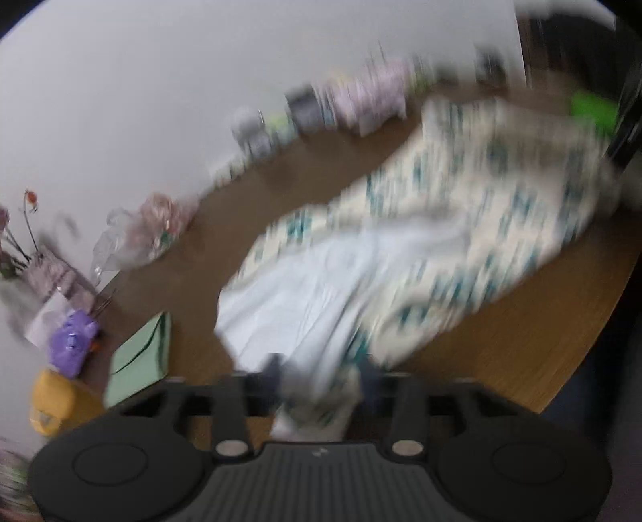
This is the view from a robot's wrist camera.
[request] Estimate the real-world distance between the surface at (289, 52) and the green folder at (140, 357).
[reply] about 0.788 meters
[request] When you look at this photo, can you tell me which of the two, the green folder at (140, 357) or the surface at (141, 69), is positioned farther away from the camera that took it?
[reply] the surface at (141, 69)
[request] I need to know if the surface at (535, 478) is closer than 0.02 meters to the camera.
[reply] no
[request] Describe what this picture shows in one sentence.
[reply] A blurry, tilted view over a black gripper shows a brown wooden table with a crumpled white cloth and a cream cloth with a teal pattern, with a green folder-like item, a purple item, flowers and other small things along the wall.
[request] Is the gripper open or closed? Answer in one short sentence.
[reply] The gripper is open.
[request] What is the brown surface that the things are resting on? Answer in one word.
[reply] Table
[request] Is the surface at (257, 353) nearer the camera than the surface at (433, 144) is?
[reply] yes
